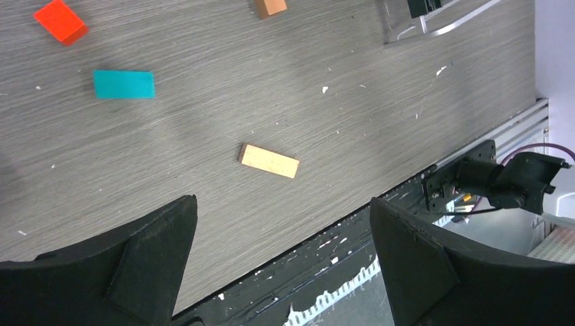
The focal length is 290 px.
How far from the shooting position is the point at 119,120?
0.969ft

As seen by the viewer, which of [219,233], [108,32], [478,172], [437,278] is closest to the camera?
[437,278]

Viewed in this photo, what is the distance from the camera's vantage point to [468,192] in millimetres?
532

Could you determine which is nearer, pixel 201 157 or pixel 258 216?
pixel 201 157

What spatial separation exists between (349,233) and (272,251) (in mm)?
132

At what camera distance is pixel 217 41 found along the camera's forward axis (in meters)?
0.323

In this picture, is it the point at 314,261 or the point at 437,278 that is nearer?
the point at 437,278

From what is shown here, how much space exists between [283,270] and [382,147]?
0.785 feet

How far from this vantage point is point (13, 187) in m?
0.268

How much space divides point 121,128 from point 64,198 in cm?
8.8

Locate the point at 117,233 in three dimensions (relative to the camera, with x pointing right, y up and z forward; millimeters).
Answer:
(-54, -22, 92)

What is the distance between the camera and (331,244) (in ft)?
1.470

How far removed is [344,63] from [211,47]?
0.182 metres

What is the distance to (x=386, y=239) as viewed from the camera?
123 millimetres

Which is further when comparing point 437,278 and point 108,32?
point 108,32

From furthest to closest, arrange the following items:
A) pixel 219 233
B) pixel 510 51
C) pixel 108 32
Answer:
pixel 510 51 → pixel 219 233 → pixel 108 32

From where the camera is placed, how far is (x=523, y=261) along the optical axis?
0.212 feet

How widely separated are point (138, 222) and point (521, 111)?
0.766 meters

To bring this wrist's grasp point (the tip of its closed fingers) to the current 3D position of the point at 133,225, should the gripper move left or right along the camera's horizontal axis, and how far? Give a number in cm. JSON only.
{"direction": "left", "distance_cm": 5.1}

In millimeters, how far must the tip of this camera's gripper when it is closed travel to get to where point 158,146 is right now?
219

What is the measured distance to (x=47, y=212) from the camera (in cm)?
28.2

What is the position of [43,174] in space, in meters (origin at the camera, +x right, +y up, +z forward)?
(-0.232, -0.009, 0.276)

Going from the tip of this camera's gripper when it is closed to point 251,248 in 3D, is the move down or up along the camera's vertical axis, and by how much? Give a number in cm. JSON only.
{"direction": "down", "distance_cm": 9.3}

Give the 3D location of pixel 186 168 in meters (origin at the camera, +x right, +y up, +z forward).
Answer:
(-0.115, -0.004, 0.333)

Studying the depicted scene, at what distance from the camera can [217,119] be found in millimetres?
340

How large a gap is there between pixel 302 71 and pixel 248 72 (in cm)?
7.3

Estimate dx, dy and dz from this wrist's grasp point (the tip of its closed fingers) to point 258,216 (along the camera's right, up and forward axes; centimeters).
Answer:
(-3.5, -4.9, 23.6)
